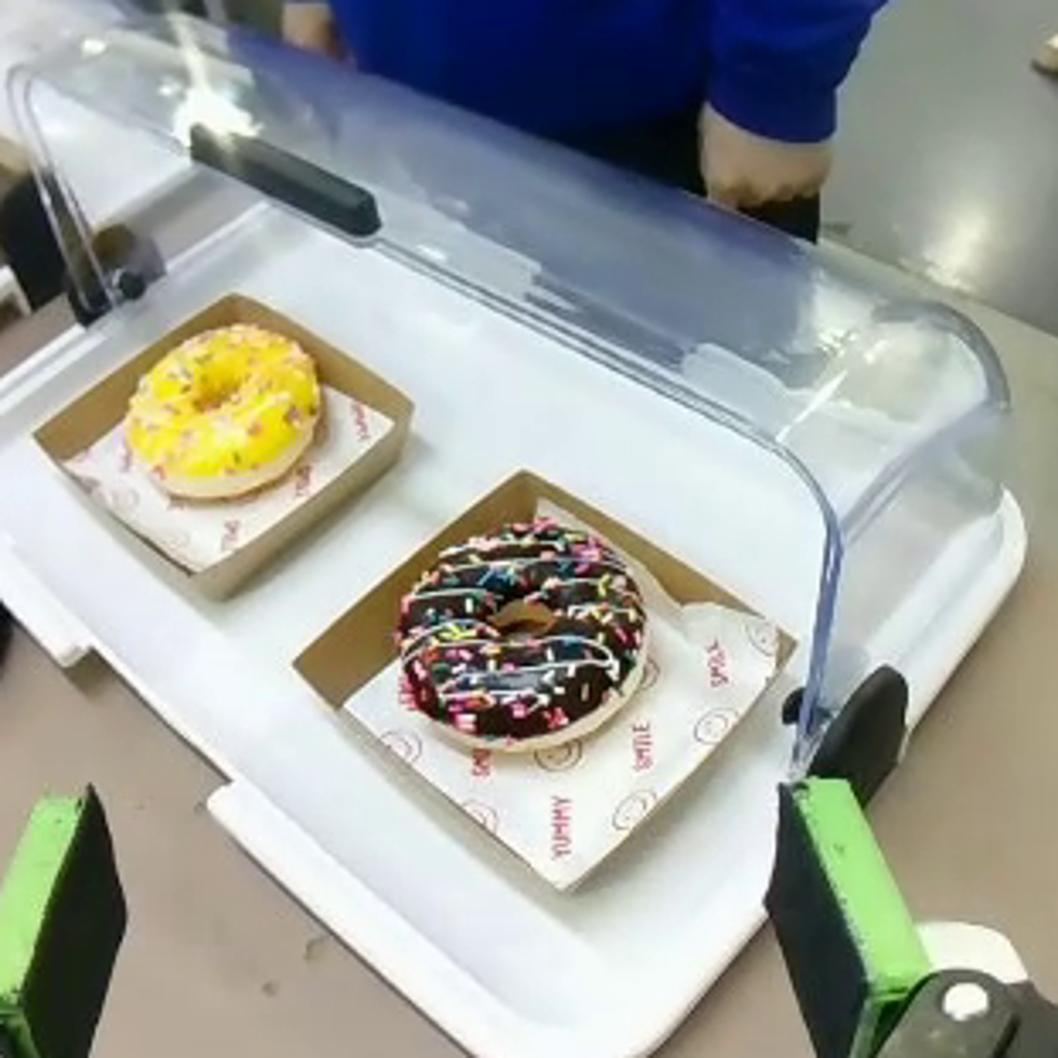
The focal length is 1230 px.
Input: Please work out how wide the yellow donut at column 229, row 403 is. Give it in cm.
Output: ~9.0cm
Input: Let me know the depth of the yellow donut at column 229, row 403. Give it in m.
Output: ~0.551m
